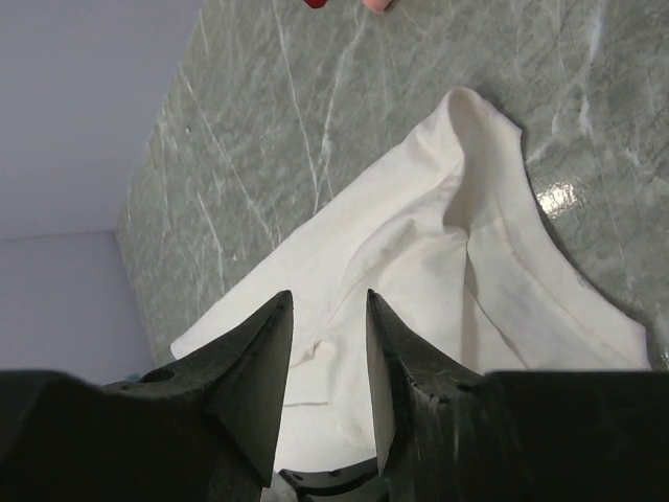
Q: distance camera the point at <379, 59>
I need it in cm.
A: ~32.0 centimeters
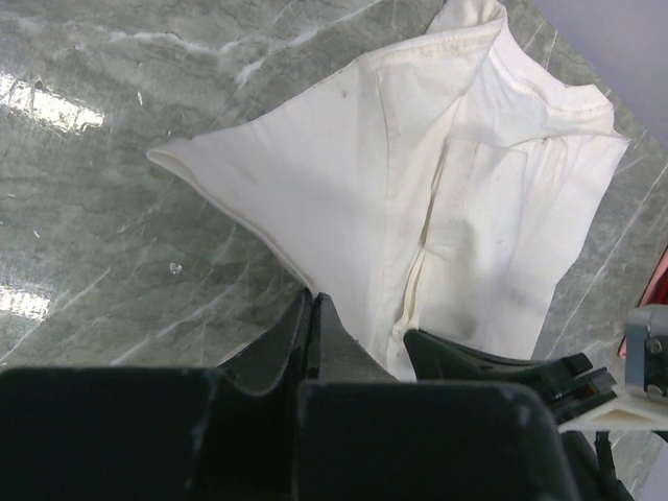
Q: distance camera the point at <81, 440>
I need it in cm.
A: ~3.0 centimeters
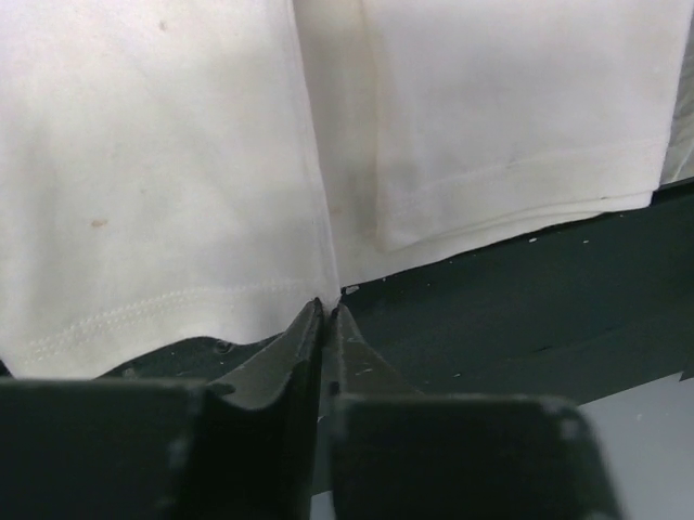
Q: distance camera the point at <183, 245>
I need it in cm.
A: ~13.7 centimeters
